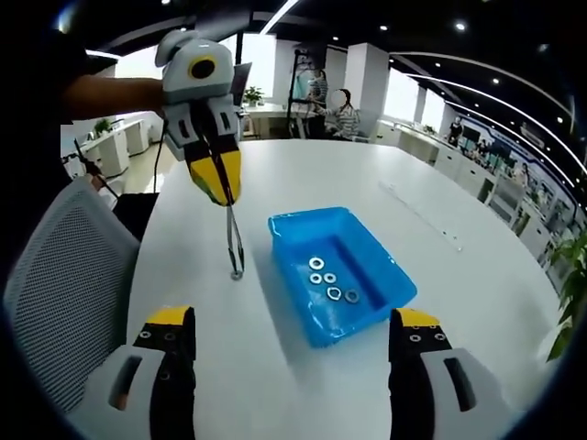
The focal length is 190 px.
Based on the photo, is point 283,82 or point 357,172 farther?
point 283,82

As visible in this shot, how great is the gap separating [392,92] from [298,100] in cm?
373.9

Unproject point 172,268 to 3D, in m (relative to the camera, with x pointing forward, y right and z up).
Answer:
(0.223, -0.168, -0.061)

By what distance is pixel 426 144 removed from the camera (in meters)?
2.61

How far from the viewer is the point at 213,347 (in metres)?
0.15

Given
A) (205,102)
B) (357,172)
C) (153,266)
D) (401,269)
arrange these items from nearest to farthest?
(205,102)
(401,269)
(153,266)
(357,172)

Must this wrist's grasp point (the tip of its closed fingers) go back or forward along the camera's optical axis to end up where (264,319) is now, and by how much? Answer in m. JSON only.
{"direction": "forward", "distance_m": 0.065}

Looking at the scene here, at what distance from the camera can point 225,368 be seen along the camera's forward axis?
13.9 centimetres

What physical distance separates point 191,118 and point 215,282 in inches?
7.55

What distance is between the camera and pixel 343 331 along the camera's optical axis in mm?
137

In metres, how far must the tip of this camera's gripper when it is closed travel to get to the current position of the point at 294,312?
0.09

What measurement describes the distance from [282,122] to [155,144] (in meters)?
3.11

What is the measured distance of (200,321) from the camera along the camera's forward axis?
0.572 feet

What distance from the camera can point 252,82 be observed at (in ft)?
10.45

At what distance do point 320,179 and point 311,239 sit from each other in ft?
0.80

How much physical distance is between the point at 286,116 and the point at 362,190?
1.84m

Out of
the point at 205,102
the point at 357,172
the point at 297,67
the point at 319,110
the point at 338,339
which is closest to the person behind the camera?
the point at 338,339

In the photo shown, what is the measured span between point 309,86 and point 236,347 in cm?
206.9

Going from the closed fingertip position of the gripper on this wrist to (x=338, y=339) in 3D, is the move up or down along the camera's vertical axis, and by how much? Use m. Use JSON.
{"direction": "down", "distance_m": 0.032}

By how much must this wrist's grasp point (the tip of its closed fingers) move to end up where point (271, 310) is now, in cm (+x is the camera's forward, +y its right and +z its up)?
(7.5, -3.0, -3.5)

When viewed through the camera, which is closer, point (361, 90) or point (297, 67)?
point (297, 67)

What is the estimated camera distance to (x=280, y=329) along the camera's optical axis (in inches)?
7.21

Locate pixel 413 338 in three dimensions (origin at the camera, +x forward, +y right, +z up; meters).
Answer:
(0.066, 0.055, -0.054)

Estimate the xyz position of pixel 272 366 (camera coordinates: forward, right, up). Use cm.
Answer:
(14.9, -2.2, -13.8)

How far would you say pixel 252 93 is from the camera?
2518 mm

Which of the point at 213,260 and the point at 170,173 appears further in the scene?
the point at 170,173

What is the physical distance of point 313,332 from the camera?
16.2cm
